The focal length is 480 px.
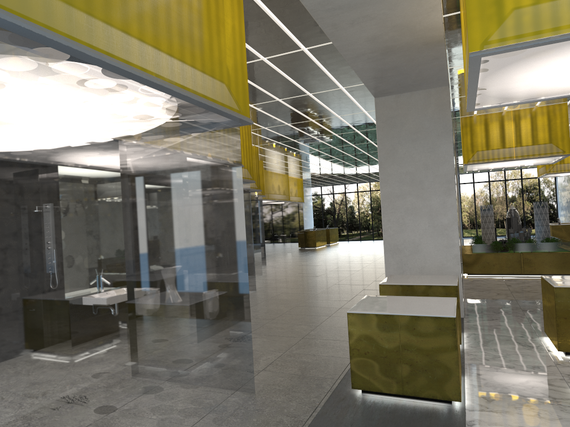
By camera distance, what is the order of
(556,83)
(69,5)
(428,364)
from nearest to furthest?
(69,5) → (428,364) → (556,83)

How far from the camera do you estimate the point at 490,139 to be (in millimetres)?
19564

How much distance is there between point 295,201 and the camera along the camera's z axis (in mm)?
39795

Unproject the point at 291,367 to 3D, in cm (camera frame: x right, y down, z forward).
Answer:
(8, 256, 819)

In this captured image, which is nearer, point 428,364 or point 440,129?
point 428,364

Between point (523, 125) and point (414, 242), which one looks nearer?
point (414, 242)

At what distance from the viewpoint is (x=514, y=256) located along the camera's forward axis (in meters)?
19.7

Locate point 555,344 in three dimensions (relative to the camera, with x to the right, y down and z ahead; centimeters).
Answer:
(434, 220, 928)

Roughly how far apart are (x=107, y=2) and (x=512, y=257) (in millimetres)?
18613

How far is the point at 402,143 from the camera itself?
12694 mm

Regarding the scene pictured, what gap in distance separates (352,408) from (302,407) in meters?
0.61

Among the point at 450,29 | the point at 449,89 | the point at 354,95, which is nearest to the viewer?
the point at 450,29

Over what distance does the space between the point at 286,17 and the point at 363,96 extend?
22.2ft

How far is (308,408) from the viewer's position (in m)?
6.44

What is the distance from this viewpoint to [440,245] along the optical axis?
490 inches

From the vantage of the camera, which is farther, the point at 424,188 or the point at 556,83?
the point at 424,188

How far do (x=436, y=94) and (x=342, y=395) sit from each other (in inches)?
319

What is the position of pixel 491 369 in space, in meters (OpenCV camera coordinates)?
(3.04, 2.39, 8.27)

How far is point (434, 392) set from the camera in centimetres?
664

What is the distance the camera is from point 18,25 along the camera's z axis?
9.73 feet

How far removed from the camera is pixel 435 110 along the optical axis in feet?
40.9

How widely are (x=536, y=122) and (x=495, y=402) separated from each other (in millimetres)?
14675

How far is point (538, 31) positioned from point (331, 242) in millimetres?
42411
